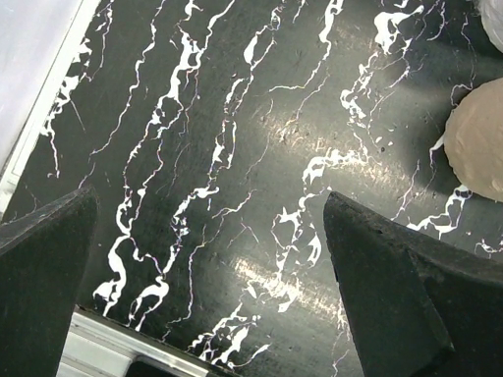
What's the depth to the plastic-wrapped roll at column 489, row 132?
(1) 12 inches
(2) 24 inches
Answer: 1
Does the plastic-wrapped roll at column 489, row 132 lie on the left-hand or right-hand side of the gripper?
(1) right
(2) left
Answer: 1
